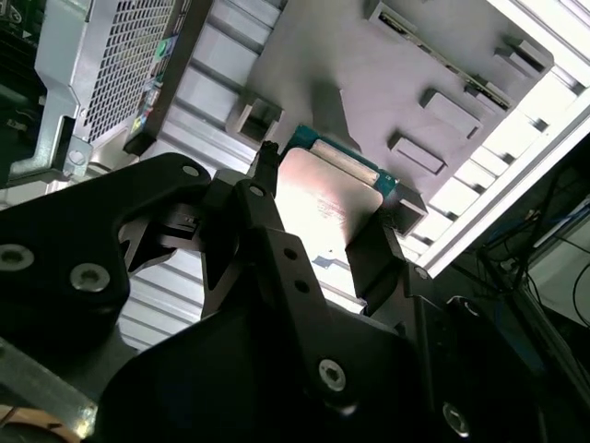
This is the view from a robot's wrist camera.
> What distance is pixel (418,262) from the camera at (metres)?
0.434 metres
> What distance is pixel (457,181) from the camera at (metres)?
0.377 metres
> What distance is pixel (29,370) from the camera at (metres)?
0.055 metres
